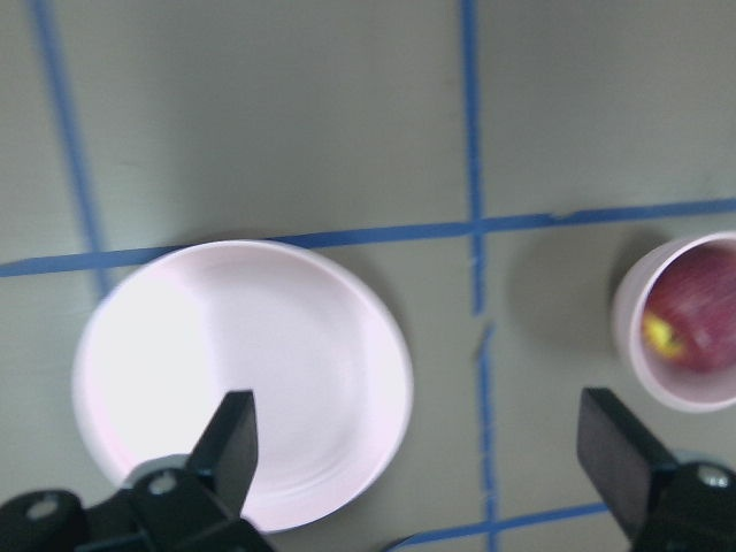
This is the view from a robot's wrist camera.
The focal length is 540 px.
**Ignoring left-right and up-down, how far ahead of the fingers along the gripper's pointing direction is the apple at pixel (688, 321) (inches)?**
7.4 inches along the approach axis.

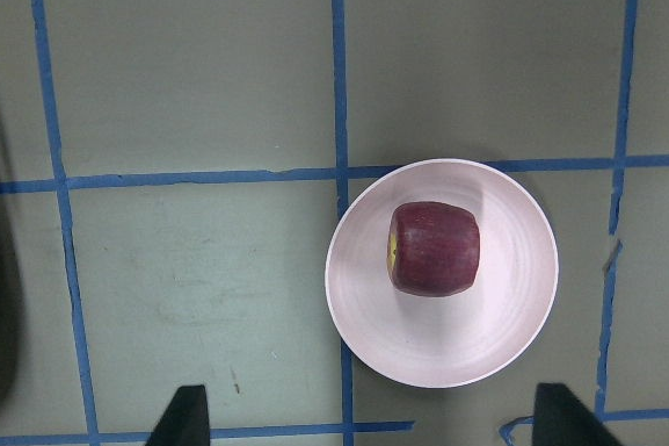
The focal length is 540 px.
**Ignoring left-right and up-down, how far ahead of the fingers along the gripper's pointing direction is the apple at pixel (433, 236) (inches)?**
9.8 inches along the approach axis.

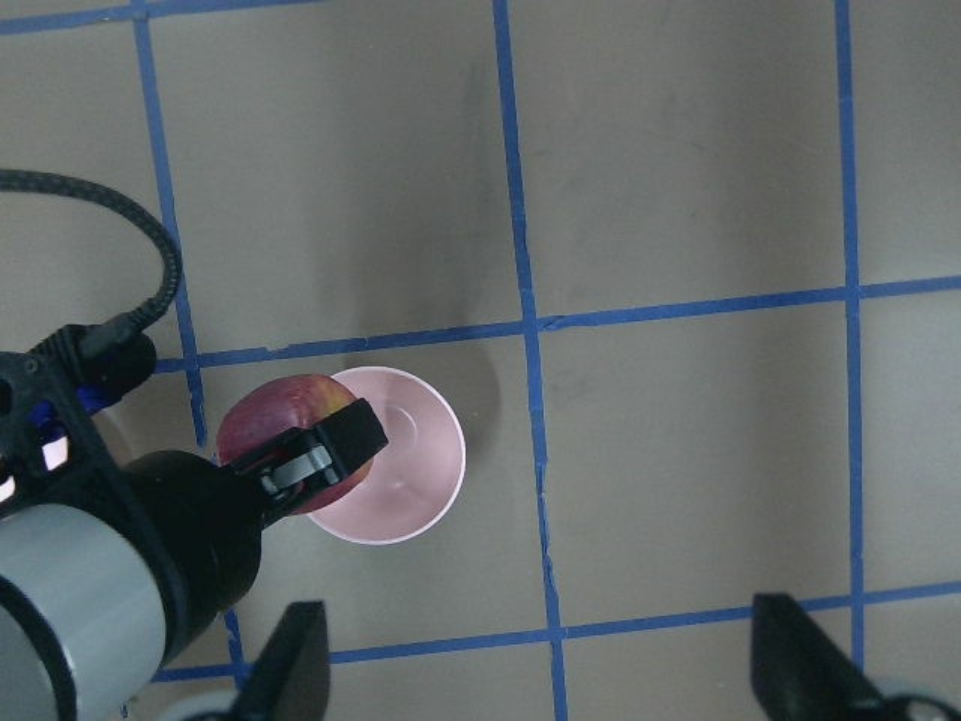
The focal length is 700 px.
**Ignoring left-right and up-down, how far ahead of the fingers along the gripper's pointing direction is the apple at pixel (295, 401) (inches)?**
7.4 inches along the approach axis.

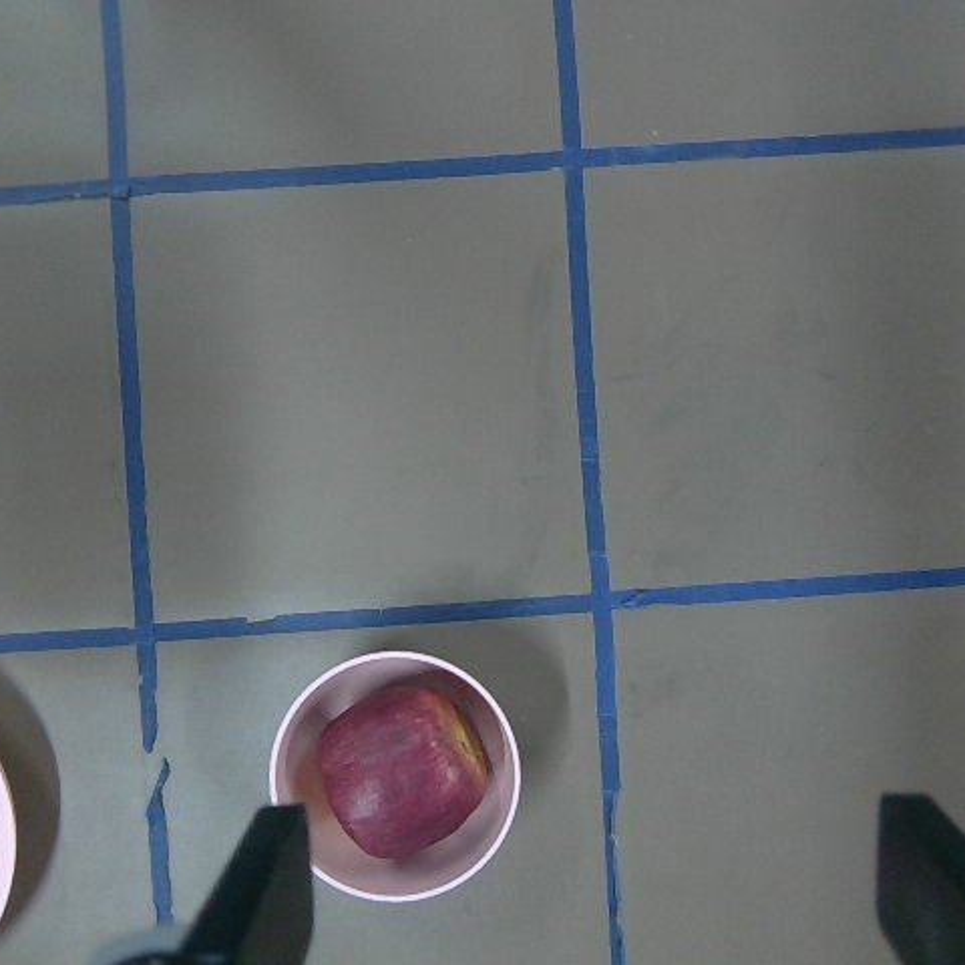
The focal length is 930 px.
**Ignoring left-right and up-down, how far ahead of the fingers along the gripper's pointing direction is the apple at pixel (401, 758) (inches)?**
11.2 inches along the approach axis.

